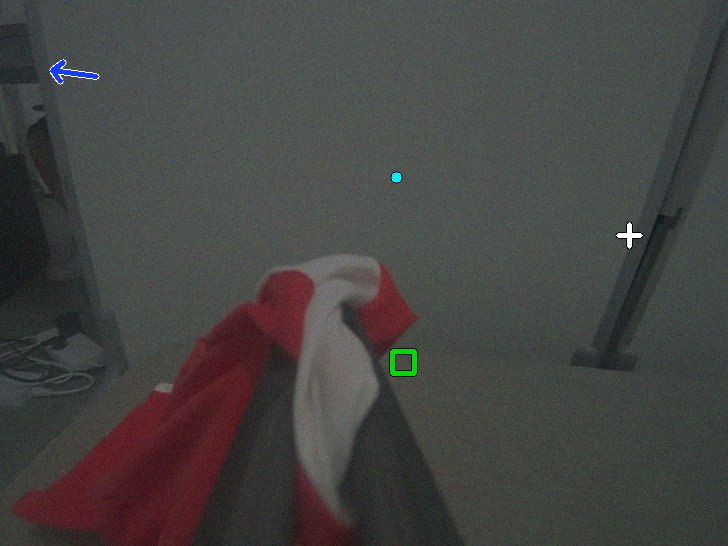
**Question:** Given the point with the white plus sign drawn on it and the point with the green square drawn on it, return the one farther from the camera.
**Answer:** point with the white plus sign drawn on it

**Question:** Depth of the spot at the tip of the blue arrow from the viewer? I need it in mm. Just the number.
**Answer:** 553

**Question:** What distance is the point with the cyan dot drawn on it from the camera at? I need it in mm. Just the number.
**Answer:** 617

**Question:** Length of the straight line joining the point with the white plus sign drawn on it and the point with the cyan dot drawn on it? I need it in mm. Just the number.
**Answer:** 391

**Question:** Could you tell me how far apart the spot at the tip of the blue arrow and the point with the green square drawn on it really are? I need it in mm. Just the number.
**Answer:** 711

